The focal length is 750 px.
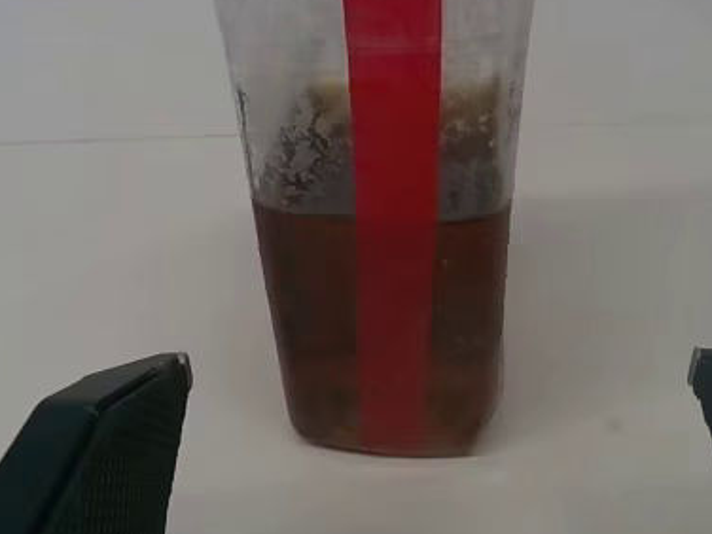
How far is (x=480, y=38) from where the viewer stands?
11.1 cm

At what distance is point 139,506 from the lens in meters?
0.080

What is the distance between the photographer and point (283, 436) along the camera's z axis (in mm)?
158

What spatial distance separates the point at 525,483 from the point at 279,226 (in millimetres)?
69

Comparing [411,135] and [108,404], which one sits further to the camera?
[411,135]

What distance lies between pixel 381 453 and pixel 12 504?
97 millimetres

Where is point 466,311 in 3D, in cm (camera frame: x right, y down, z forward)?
(2.0, 0.8, 13.4)

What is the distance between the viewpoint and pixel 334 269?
0.432 feet

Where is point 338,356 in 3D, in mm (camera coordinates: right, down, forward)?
(-3, 17, 140)

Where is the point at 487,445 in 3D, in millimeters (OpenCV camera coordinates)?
(27, 37, 153)

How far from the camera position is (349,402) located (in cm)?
14.5

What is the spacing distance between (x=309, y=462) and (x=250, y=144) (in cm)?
6.6

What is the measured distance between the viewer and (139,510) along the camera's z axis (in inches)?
3.15

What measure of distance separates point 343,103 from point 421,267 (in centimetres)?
3.1

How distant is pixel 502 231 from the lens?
132mm

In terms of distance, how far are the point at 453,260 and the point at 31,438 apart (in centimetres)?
7.7

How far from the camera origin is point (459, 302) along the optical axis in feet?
0.437

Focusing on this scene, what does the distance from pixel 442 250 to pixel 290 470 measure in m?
0.057

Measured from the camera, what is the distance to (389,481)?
0.148m
